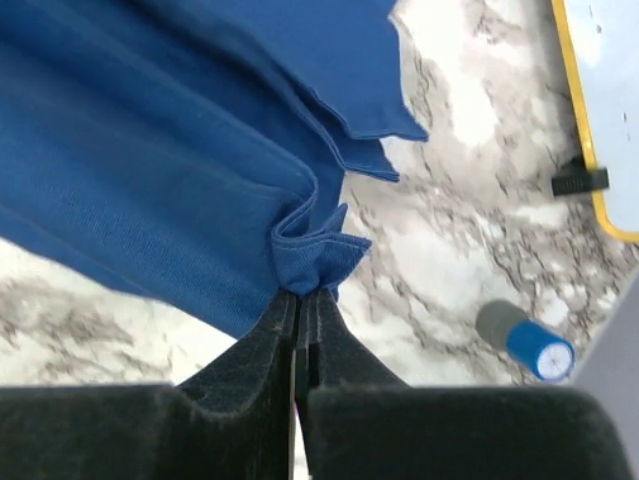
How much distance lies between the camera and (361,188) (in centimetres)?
30.2

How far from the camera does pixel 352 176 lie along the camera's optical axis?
29.9 cm

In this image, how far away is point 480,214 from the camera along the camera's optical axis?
12.68 inches

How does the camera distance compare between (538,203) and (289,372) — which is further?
(538,203)

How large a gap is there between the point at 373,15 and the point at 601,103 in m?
0.143

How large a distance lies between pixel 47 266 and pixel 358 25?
217 mm

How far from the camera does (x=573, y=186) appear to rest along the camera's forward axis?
0.299 metres

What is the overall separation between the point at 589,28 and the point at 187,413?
0.318m

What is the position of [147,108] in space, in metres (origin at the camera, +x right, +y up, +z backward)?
(-0.072, 0.055, -0.208)

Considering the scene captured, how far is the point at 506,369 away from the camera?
0.354m

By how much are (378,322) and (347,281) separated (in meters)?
0.036

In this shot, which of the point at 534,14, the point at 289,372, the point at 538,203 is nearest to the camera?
the point at 289,372

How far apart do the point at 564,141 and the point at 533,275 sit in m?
0.092

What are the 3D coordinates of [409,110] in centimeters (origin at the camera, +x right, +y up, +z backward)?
(5.4, 7.7, -29.6)

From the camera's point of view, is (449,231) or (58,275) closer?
(58,275)

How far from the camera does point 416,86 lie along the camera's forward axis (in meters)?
0.295

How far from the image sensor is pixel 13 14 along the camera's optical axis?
0.206 metres

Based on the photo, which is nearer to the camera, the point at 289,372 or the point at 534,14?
the point at 289,372

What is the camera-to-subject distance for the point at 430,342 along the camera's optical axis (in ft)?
1.104

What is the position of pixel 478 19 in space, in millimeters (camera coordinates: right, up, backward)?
(95, 132, -293)

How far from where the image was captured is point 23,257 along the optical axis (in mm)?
273

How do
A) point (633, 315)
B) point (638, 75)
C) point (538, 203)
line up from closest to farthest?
1. point (638, 75)
2. point (538, 203)
3. point (633, 315)

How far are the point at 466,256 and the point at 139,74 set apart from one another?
0.224 m
